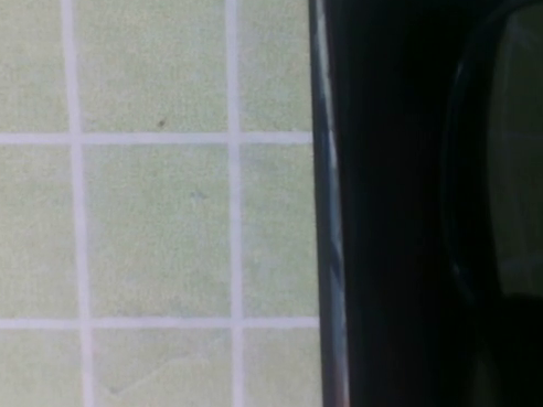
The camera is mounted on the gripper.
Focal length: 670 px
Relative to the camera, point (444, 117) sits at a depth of 13.9 centimetres.
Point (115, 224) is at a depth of 18.9 centimetres.
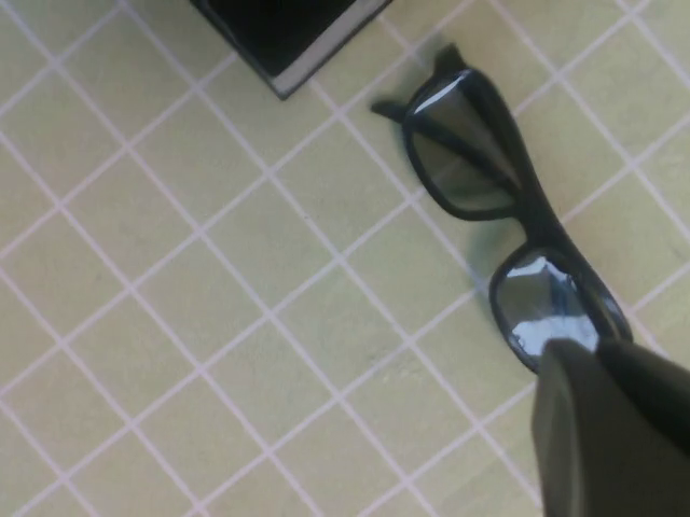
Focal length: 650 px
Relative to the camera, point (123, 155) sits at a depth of 30.2 centimetres.
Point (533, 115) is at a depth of 29.3 centimetres.
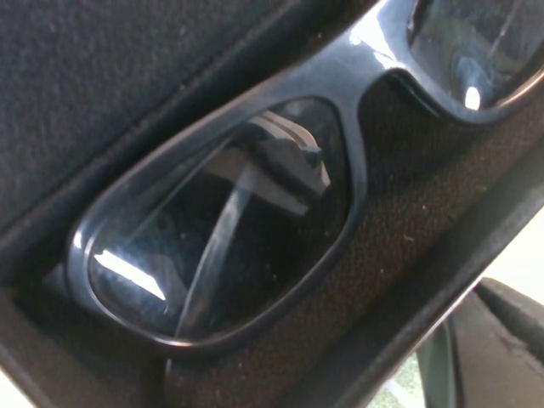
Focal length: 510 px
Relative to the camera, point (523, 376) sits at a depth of 7.6 centimetres.
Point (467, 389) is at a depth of 7.2 centimetres.
